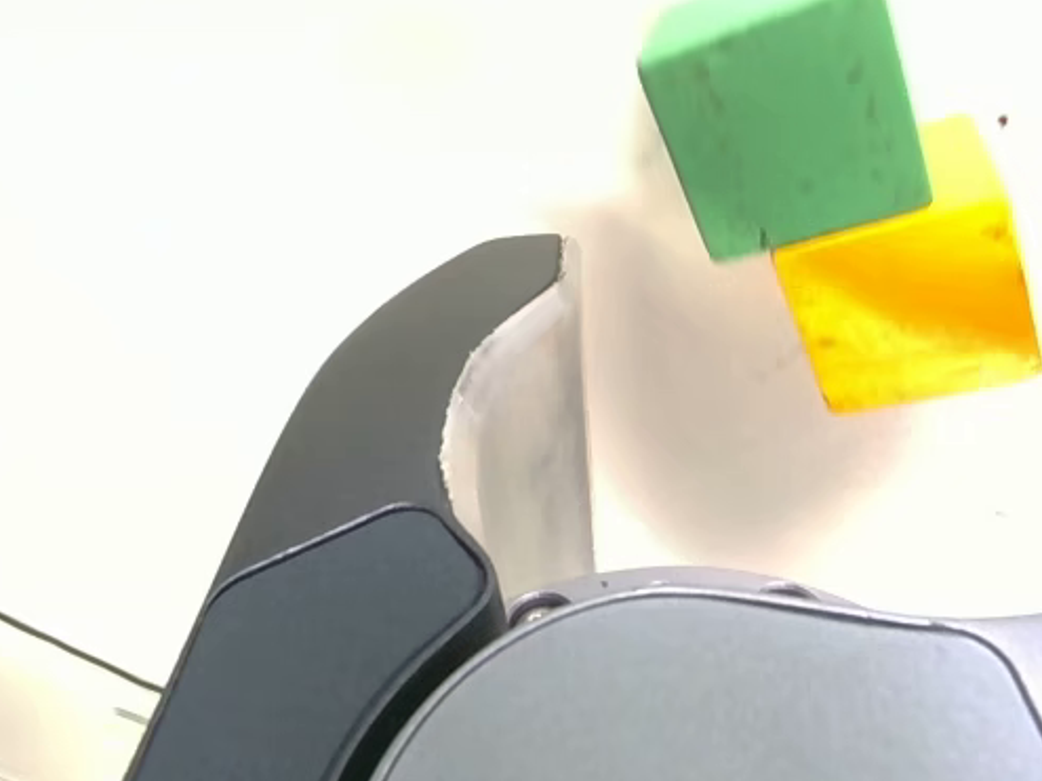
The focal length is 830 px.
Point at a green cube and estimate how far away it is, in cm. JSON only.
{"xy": [794, 99], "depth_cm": 13.5}
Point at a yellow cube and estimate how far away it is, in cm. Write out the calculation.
Position in the image: (914, 283)
Opposite edges: (789, 304), (1018, 239)
Apparent size = √((1018 − 789)² + (304 − 239)²) = 238 px
Physical size ≈ 4.0 cm
Depth = focal length × physical size ÷ apparent size = 830 × 4.0 ÷ 238 = 13.9 cm
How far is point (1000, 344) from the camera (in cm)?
15.0
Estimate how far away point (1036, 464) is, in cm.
21.1
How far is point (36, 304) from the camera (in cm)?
26.1
